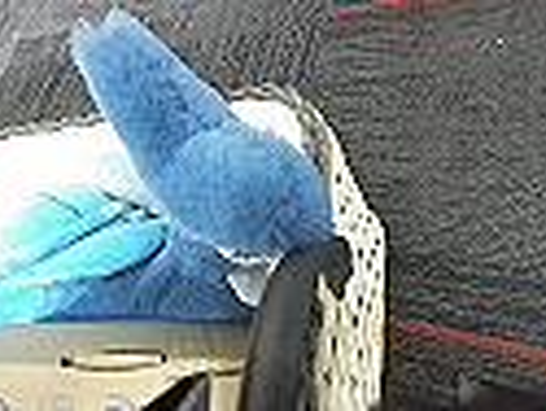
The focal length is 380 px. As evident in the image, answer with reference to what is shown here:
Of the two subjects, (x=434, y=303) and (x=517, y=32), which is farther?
(x=517, y=32)

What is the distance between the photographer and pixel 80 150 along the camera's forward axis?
25.5cm

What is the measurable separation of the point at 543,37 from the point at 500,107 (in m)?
0.076

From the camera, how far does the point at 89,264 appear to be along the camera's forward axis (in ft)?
0.814

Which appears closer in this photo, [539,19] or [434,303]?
[434,303]

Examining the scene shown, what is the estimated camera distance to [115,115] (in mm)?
174

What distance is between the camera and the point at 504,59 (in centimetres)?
33.3

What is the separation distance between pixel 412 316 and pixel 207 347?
0.553ft

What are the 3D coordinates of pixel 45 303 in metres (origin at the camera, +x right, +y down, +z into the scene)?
(-0.156, 0.068, 0.261)

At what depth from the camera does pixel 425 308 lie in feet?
0.918

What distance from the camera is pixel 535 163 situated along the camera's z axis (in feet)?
0.951

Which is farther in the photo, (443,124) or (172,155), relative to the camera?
(443,124)

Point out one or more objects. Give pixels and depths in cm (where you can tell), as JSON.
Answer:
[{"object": "blue plush", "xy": [211, 177], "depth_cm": 14.9}, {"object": "brown box", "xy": [80, 365], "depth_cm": 16.0}, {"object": "basket", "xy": [355, 286]}]

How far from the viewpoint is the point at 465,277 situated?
278 millimetres

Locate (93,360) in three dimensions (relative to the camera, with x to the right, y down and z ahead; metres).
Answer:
(-0.076, 0.066, 0.162)

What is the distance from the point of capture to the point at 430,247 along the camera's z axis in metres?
0.296

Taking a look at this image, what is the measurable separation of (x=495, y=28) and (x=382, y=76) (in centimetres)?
10.6

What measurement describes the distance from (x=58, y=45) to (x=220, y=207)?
0.690 meters
